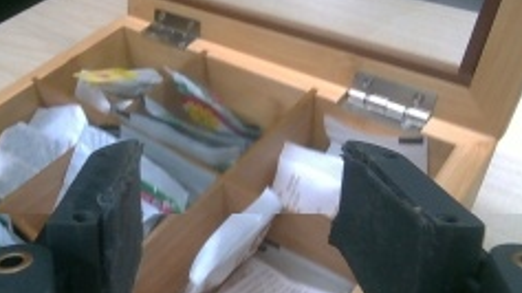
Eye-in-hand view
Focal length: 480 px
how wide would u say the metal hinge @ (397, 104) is 1.7 cm
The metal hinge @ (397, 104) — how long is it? 3.7 cm
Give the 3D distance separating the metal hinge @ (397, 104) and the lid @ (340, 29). 4.8 cm
